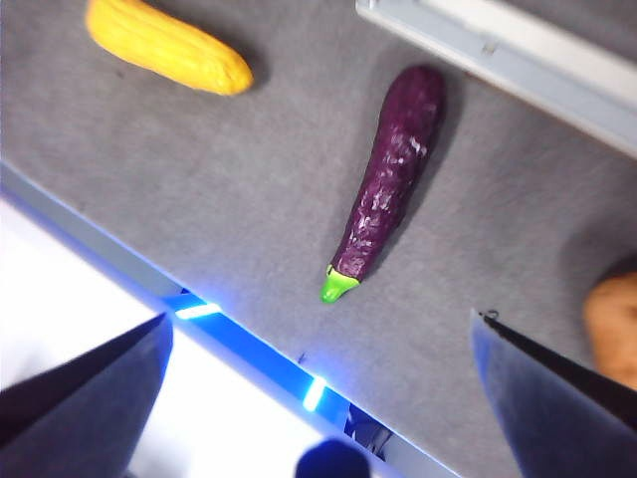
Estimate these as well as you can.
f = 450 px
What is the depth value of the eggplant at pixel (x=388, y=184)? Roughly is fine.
28 centimetres
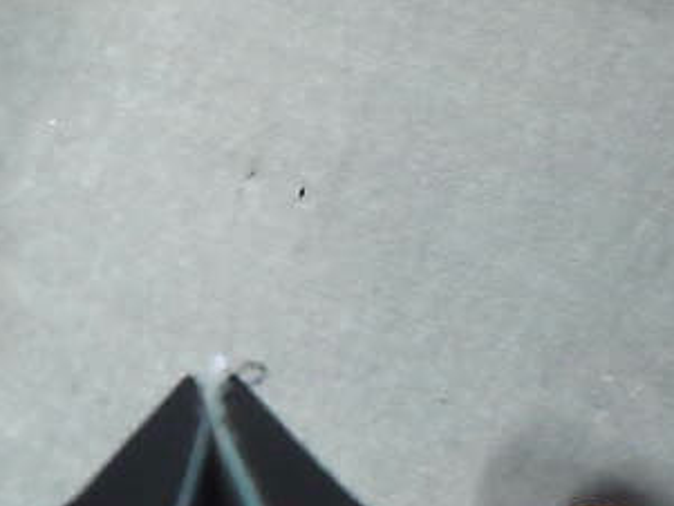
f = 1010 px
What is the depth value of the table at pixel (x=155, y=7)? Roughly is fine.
46 centimetres
